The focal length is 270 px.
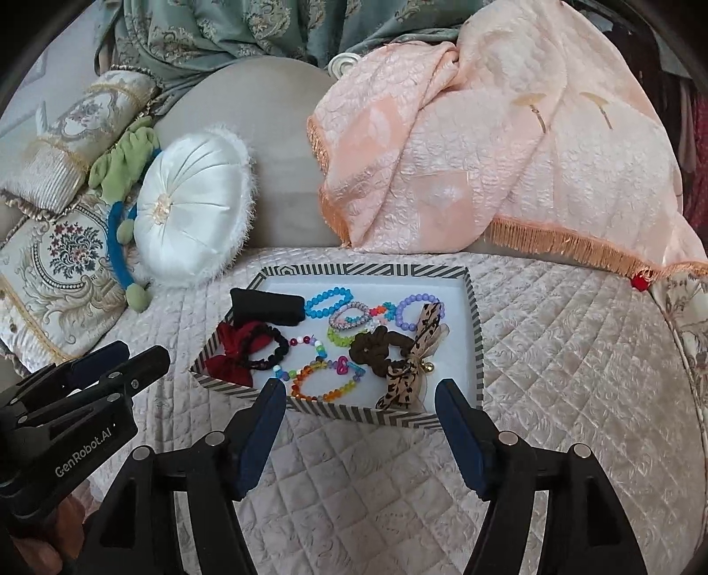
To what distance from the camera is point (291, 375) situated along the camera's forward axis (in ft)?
0.99

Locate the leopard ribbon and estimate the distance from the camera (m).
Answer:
[409, 369], 0.265 m

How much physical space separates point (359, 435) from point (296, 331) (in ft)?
0.57

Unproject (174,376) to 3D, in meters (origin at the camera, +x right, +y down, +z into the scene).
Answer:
(-0.271, 0.092, 0.334)

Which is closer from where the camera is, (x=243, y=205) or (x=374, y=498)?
(x=374, y=498)

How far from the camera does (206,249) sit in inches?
18.56

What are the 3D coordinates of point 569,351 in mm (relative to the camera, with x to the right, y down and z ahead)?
(269, 48, 266)

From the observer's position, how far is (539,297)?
0.34m

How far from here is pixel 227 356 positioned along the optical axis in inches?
12.51

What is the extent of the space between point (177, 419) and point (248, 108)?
623 mm

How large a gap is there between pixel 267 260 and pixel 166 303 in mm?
253

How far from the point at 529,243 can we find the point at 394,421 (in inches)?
14.76

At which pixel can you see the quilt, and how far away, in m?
[575, 376], 0.239 m

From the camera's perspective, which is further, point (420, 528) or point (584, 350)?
point (584, 350)

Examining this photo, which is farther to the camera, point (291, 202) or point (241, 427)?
point (291, 202)

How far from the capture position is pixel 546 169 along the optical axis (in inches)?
12.25

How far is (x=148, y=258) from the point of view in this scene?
1.631 ft

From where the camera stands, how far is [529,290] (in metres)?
0.36

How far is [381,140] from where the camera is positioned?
0.39 metres
